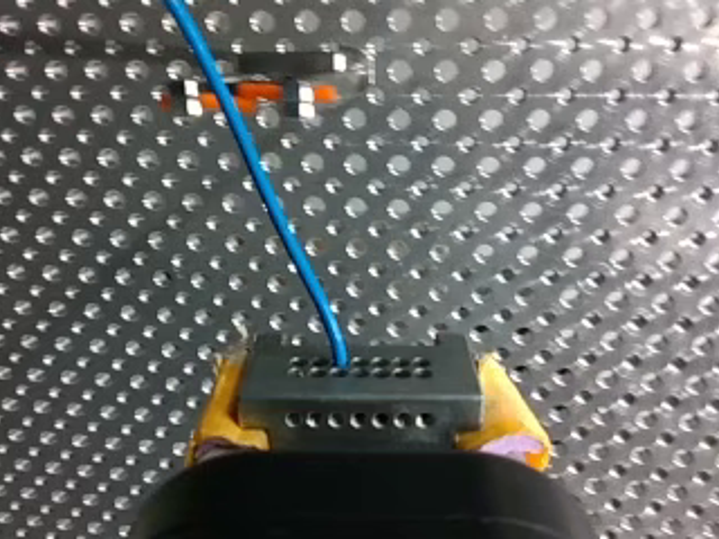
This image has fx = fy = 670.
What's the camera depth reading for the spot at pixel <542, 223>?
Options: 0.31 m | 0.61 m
0.31 m
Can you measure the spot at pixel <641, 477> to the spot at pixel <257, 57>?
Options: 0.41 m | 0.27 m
0.27 m
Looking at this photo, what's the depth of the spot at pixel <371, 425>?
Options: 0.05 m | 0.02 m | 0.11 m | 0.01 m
0.11 m
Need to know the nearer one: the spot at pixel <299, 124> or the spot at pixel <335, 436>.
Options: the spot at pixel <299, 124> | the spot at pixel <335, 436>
the spot at pixel <335, 436>
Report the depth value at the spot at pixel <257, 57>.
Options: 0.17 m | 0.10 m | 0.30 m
0.30 m
